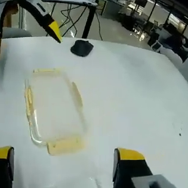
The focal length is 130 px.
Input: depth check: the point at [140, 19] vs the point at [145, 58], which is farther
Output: the point at [140, 19]
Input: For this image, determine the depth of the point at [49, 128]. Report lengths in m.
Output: 0.214 metres
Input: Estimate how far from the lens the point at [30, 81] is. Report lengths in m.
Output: 0.263 metres
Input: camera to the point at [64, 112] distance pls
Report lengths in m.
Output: 0.248 metres
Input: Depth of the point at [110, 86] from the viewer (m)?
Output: 0.357 metres
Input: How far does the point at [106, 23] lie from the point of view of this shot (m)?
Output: 3.453 metres
